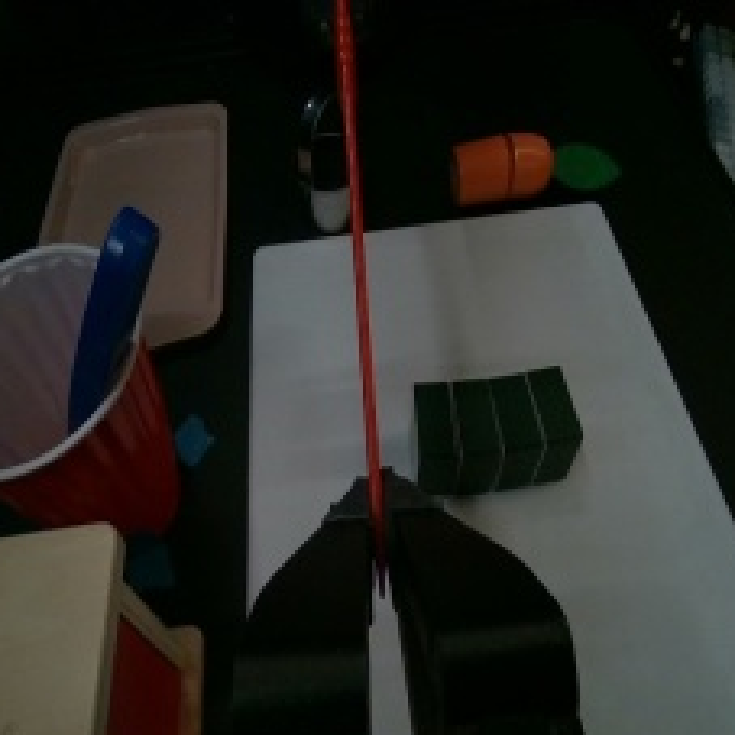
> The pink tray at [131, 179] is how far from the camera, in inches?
17.0 in
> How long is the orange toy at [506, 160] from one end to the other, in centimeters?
7.6 cm
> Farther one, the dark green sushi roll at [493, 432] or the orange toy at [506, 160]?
the orange toy
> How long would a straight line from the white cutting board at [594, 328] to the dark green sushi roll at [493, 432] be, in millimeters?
125 mm
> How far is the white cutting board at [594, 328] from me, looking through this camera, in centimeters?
33.7 cm
